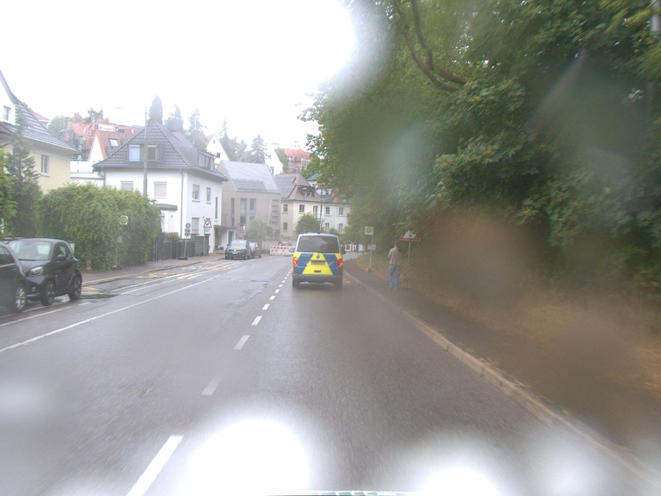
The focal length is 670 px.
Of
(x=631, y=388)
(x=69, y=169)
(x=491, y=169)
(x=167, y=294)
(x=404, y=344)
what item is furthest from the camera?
(x=69, y=169)

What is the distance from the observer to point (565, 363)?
333 inches

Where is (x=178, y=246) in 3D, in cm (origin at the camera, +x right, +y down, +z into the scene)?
(-1149, -14, 5010)

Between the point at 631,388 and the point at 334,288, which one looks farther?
the point at 334,288

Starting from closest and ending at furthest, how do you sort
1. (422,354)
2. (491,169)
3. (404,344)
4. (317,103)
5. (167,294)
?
(422,354), (404,344), (491,169), (167,294), (317,103)

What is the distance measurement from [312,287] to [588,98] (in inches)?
564

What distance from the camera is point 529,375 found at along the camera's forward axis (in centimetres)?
754

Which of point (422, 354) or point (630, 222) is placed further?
point (630, 222)

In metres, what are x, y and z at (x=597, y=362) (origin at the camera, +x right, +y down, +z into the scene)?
(3.34, 1.37, 8.41)

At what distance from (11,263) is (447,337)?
9.15 m

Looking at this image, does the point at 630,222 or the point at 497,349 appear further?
the point at 630,222

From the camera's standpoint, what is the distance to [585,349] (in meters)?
9.10

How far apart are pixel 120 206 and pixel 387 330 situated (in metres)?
23.9

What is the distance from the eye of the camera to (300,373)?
27.1 feet

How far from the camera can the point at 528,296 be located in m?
15.5

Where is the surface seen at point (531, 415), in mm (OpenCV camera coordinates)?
(1914, 1527, 6416)

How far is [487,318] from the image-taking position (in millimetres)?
13513

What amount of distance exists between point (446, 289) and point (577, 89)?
755 centimetres

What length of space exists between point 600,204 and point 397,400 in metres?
6.20

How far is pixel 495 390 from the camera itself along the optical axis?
742cm

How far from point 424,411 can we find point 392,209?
2925 cm

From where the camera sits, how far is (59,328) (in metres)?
11.9

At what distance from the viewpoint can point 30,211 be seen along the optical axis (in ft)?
112
